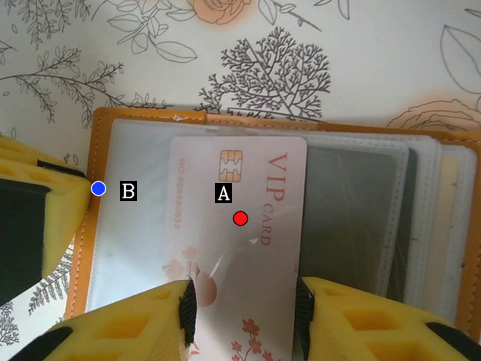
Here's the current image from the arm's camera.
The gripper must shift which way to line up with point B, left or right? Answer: Point B? left.
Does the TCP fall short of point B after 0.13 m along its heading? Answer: No.
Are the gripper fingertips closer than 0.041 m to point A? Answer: Yes.
